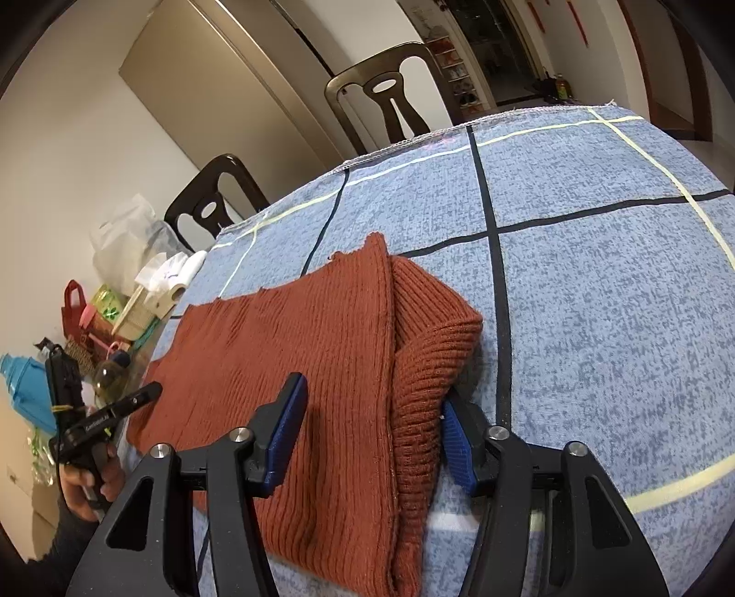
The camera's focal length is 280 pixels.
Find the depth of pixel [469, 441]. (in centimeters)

7.5 cm

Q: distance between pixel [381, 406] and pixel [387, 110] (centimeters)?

94.7 cm

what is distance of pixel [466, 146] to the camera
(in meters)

0.250 m

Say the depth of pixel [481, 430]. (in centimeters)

7.9 cm

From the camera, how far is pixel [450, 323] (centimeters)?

11.5 cm

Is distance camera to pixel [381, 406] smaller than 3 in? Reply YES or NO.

NO

